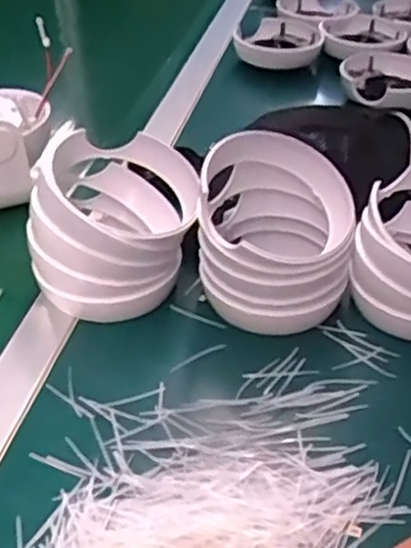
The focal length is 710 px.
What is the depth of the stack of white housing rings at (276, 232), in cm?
55.0
